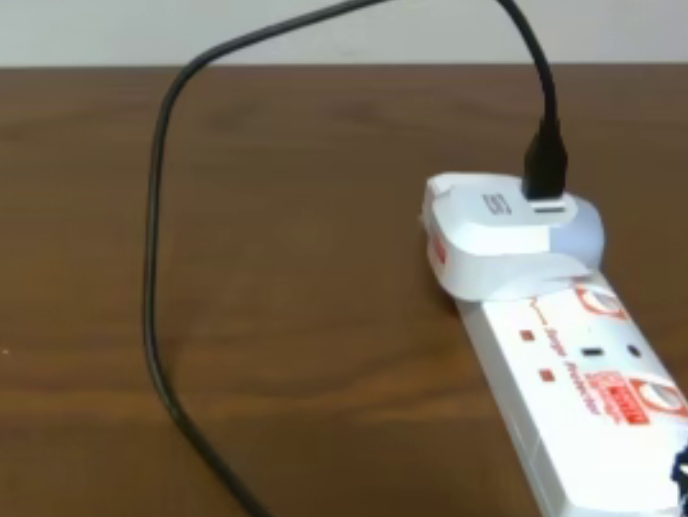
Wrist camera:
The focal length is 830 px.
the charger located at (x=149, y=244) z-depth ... 401 millimeters
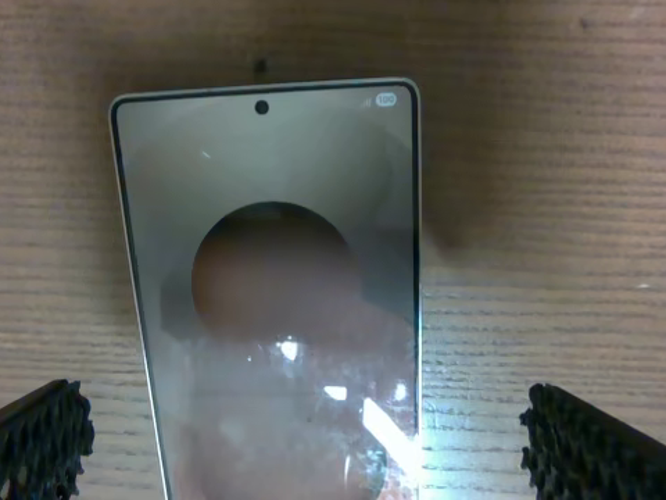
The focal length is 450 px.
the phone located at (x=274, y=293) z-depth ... 122 millimeters
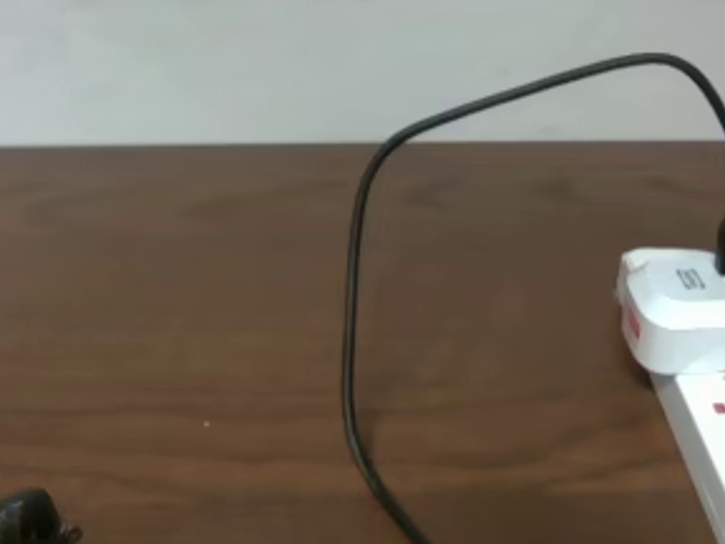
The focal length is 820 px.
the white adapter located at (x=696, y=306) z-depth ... 323 millimeters
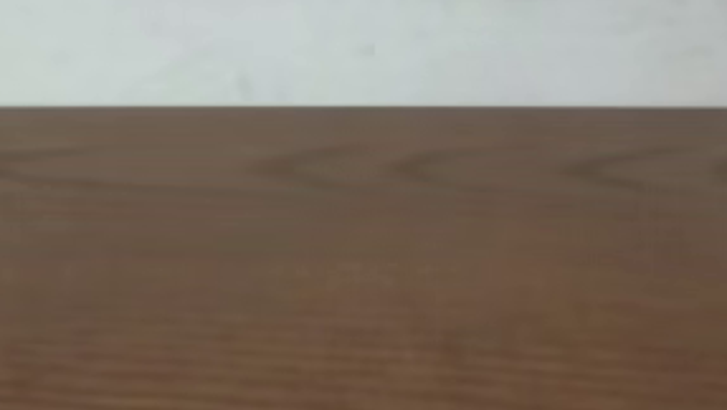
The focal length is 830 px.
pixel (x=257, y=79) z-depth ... 621 millimeters
